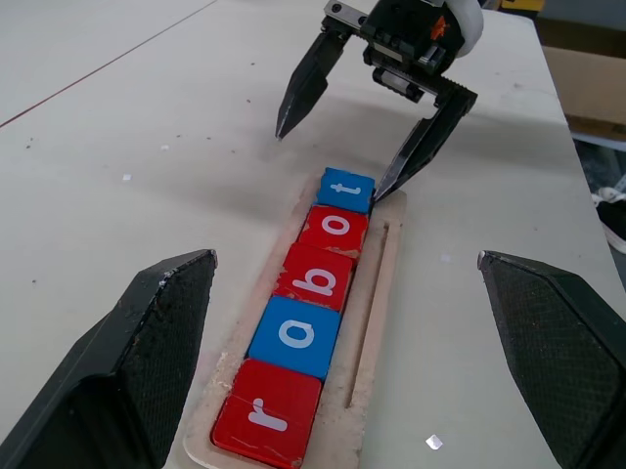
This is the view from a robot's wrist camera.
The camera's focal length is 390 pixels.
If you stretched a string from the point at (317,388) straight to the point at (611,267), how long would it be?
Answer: 7.2 inches.
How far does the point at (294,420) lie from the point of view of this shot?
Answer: 5.1 inches.
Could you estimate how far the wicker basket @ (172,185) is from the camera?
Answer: Can't see any wicker basket.
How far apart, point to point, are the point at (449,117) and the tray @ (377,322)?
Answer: 4.7 inches.
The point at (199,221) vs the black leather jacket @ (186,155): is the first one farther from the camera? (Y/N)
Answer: Not visible.
